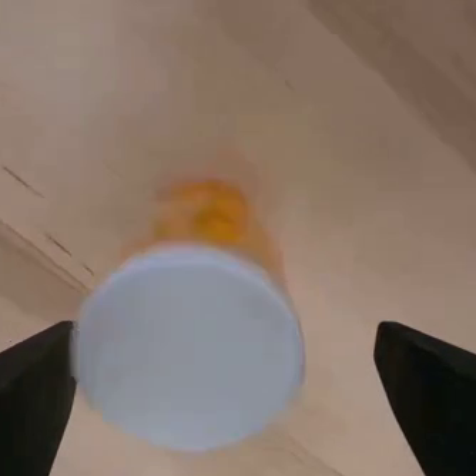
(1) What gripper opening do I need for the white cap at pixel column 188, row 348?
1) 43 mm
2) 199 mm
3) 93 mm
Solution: 1)
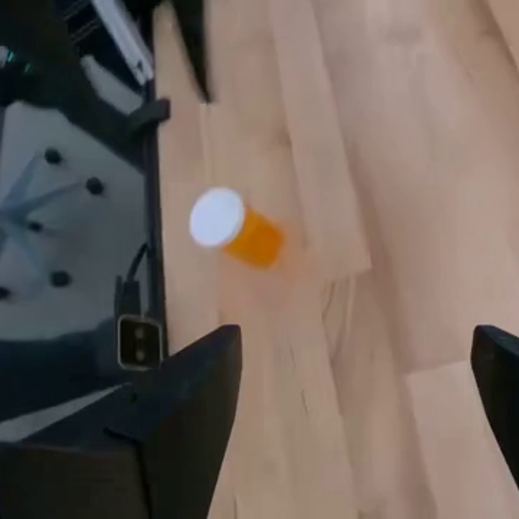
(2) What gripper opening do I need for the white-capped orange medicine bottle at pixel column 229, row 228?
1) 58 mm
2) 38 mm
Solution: 2)
